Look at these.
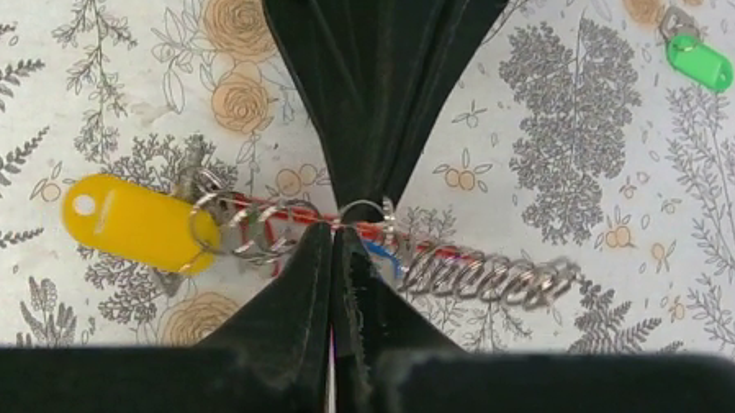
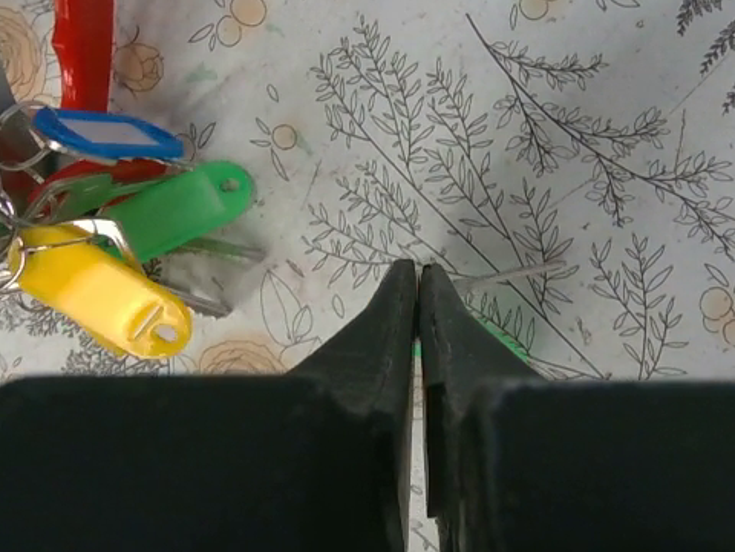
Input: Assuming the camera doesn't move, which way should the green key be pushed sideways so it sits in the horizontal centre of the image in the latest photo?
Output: right
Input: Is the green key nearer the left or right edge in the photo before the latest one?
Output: right
